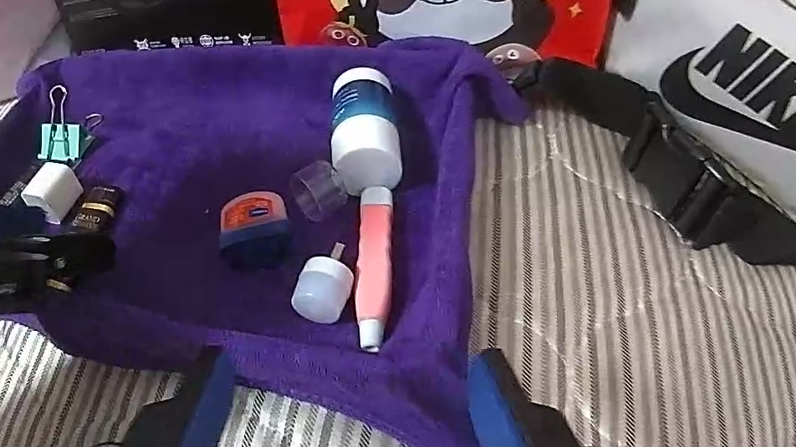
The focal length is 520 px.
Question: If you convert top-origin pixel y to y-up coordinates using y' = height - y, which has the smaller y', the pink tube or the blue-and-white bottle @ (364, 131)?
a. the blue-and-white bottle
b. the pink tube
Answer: b.

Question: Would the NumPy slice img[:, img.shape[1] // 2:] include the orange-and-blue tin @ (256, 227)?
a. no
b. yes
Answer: a.

